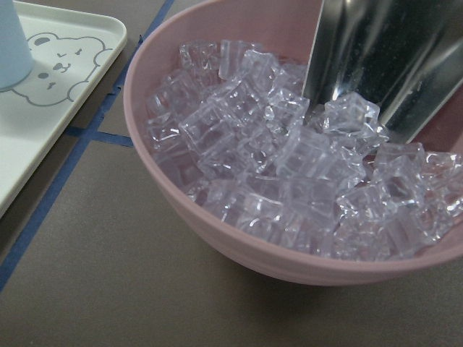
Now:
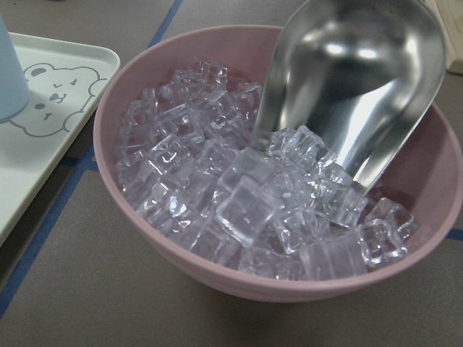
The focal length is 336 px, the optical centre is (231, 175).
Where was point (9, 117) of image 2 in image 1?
[11, 86]
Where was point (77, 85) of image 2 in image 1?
[82, 55]
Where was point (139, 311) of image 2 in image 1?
[147, 283]
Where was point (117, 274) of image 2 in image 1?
[124, 245]
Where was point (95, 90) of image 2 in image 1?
[101, 59]
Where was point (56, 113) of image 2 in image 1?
[60, 82]
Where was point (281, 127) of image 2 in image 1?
moved
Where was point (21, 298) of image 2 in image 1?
[24, 268]
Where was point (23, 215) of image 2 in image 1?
[26, 185]
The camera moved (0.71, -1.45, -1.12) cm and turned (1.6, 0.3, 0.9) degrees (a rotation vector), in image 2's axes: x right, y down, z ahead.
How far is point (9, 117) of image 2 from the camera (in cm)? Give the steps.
Same point in image 1: (11, 86)
Lens distortion: small
Corrected for the turn = (11, 86) rotated by (-1.6, -0.3, -0.9) degrees = (9, 99)
Parallax in y = 99 - 117 = -18 px
Pixels from centre = 99 - 175 = -76 px
Depth = (focal length * move down - pixels from centre * move ahead) / parallax = (336 * (-1.45) - (-76) * (-1.12)) / (-18) = (-487.2 - 85.12) / (-18) = -572.32 / (-18) = 31.8 cm
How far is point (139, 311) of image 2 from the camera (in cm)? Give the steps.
Same point in image 1: (147, 283)
Lens distortion: small
Corrected for the turn = (147, 283) rotated by (-1.6, -0.3, -0.9) degrees = (146, 295)
Parallax in y = 295 - 311 = -16 px
Pixels from centre = 295 - 175 = 120 px
Depth = (focal length * move down - pixels from centre * move ahead) / parallax = (336 * (-1.45) - 120 * (-1.12)) / (-16) = (-487.2 - (-134.4)) / (-16) = -352.8 / (-16) = 22.1 cm
